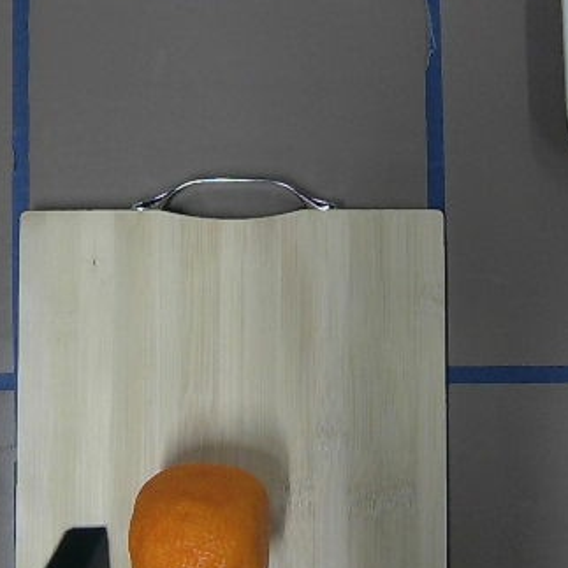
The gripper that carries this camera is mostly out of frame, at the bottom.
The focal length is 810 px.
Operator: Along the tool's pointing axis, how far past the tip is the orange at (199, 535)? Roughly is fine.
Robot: 22 cm in the pointing direction.
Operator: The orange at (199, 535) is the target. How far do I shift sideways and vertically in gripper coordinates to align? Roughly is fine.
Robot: Move the gripper 6 cm to the left and 10 cm down.
